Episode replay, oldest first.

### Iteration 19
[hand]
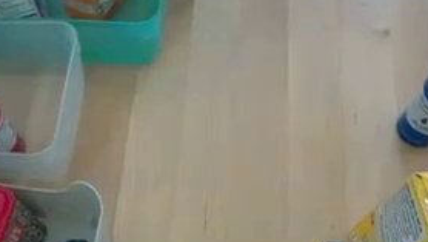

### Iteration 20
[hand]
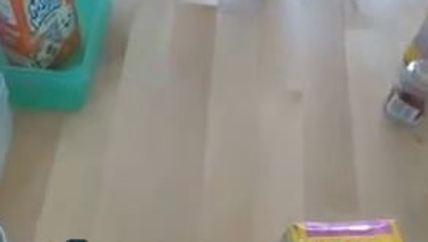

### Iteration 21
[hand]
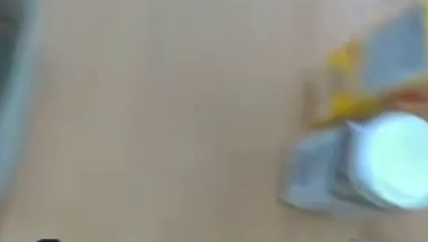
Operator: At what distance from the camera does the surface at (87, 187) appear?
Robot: approx. 31.0 cm
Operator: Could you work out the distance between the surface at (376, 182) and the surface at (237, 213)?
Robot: approx. 11.3 cm
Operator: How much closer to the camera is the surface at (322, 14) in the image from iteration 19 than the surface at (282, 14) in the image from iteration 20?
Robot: 8.1 cm
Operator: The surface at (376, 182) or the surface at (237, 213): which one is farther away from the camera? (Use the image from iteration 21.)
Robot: the surface at (237, 213)
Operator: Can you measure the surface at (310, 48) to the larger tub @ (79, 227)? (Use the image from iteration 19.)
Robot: approx. 27.0 cm
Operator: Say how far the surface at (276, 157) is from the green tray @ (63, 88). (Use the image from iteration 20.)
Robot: approx. 21.0 cm
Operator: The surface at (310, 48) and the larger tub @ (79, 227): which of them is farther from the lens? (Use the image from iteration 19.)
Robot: the surface at (310, 48)
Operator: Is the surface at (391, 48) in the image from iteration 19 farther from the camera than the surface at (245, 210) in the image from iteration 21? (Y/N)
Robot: Y
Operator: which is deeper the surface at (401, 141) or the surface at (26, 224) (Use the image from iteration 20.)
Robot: the surface at (401, 141)
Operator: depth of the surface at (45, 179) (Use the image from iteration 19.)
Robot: approx. 39.2 cm
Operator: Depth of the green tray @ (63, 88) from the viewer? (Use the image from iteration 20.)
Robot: approx. 45.8 cm
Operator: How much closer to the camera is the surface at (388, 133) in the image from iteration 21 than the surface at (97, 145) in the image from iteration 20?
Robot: 22.2 cm
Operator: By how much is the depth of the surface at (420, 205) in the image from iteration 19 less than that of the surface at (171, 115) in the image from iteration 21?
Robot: 4.7 cm
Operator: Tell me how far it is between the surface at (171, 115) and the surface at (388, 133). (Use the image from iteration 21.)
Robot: approx. 14.1 cm
